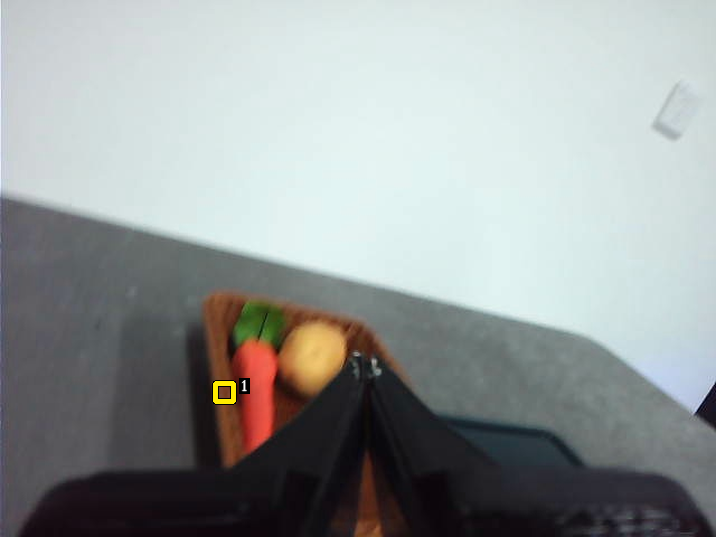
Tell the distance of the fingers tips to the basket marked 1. 266 millimetres in a straight line.
